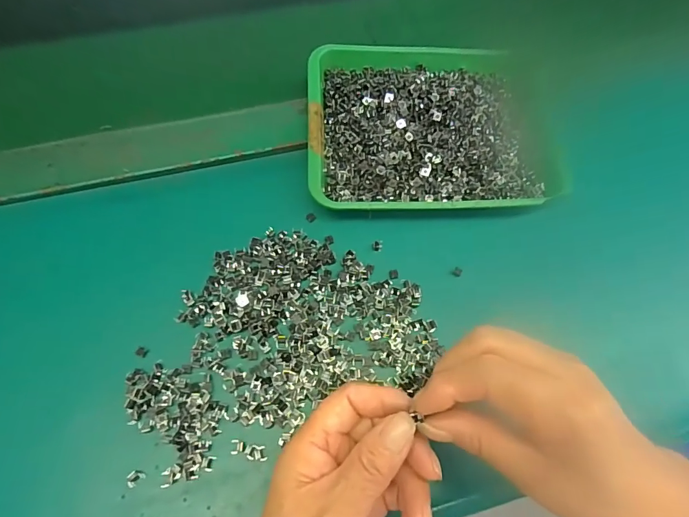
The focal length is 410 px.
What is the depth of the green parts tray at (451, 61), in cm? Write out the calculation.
Opposite edges: (308, 156), (559, 156)
Real size ~ 22.2 cm
Apparent size = 559 - 308 = 251 px
Distance = focal length * real size / apparent size = 410 * 22.2 / 251 = 36.3 cm
